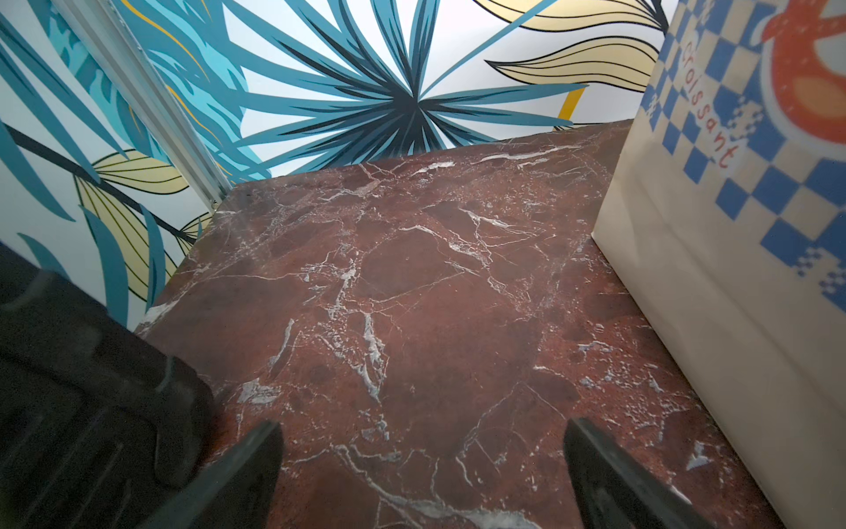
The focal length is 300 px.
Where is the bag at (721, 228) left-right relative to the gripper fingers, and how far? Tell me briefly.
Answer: It comes to 12.6 centimeters right.
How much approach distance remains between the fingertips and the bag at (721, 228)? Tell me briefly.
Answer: 5.5 centimeters ahead.
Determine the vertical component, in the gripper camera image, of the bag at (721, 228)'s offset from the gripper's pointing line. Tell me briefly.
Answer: Looks like 4.4 centimeters up.
